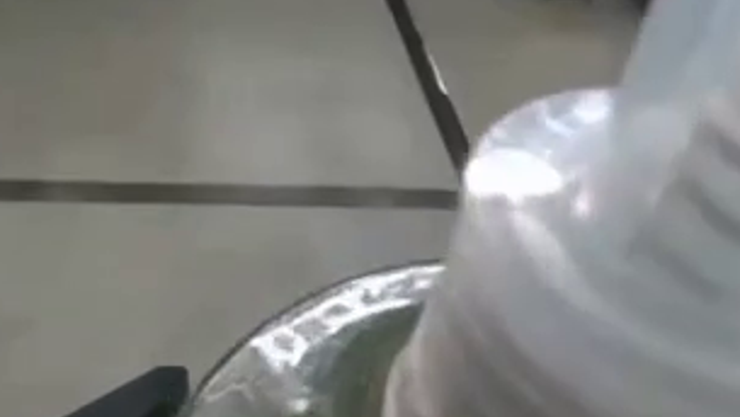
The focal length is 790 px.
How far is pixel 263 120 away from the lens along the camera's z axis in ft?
6.744

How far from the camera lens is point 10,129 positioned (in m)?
1.836

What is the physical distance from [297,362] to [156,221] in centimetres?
165.5

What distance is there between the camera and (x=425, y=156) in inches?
81.76

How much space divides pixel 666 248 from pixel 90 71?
218.8cm

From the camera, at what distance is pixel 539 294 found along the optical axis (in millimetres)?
69

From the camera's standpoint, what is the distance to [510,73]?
256.5 cm

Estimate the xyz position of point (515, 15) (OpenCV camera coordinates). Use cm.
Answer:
(53.3, -70.3, 292.7)

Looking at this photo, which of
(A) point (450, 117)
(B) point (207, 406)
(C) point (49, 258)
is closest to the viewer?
(B) point (207, 406)

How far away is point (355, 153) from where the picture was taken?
202.2 cm

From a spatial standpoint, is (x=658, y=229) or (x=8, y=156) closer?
(x=658, y=229)

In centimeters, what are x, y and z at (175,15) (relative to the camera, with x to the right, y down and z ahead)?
(-58.6, -58.0, 240.7)

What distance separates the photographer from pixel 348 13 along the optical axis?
262.4cm

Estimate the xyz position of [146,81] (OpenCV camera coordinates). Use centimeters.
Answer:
(-58.9, -33.4, 209.6)

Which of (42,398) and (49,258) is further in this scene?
(49,258)

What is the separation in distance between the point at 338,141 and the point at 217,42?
555mm

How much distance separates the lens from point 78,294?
1.488 metres

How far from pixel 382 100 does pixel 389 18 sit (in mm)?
527

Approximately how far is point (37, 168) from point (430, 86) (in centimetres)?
114.0

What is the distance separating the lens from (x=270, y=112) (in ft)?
6.866

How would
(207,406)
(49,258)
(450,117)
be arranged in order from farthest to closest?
(450,117) > (49,258) > (207,406)

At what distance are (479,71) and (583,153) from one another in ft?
8.205
